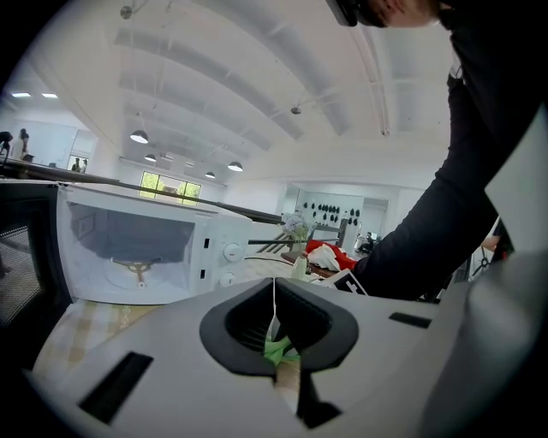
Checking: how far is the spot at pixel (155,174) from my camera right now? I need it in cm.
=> Somewhere near 441.8 cm.
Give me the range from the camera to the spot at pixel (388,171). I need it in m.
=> About 2.232 m.
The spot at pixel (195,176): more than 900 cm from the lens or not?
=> no
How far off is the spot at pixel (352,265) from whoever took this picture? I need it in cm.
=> I'd estimate 76.9 cm.
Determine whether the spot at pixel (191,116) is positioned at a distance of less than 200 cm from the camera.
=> no
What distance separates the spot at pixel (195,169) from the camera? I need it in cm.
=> About 522.3 cm from the camera.
